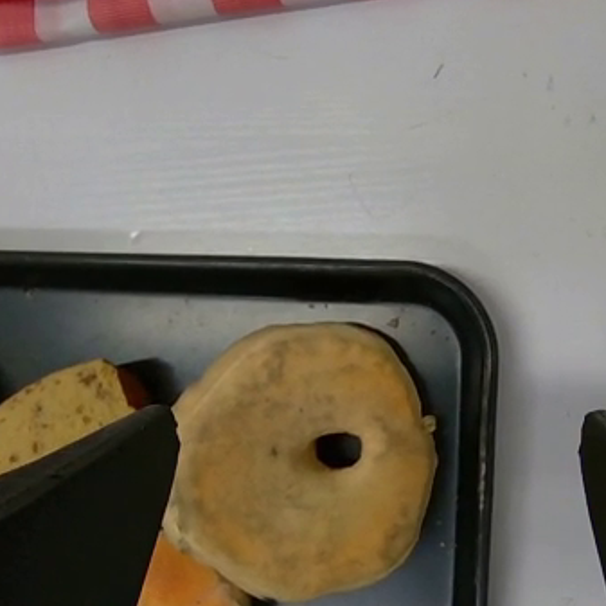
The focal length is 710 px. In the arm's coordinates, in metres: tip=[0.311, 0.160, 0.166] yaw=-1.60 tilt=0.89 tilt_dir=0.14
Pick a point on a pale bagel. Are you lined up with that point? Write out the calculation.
Pale bagel: at (288, 466)
Where the gripper would land, going straight down: (461, 382)
Offset right in the image ~ -0.061 m
Offset up in the image ~ -0.031 m
Image right, in the arm's axes = (cos(yaw), sin(yaw)) = (cos(-1.60), sin(-1.60)) = (-0.029, -1.000)
Image up, in the arm's axes = (-sin(yaw), cos(yaw)) = (1.000, -0.029)
Move = offset right * image right + offset up * image up = -0.061 * (-0.029, -1.000) + (-0.031) * (1.000, -0.029) = (-0.029, 0.062) m
New position = tip + move = (0.311, 0.160) + (-0.029, 0.062) = (0.282, 0.222) m
Length of the move = sqrt((-0.029)**2 + 0.062**2) = 0.068 m
Lined up (within 0.02 m)? 0.068 >= 0.02, so no
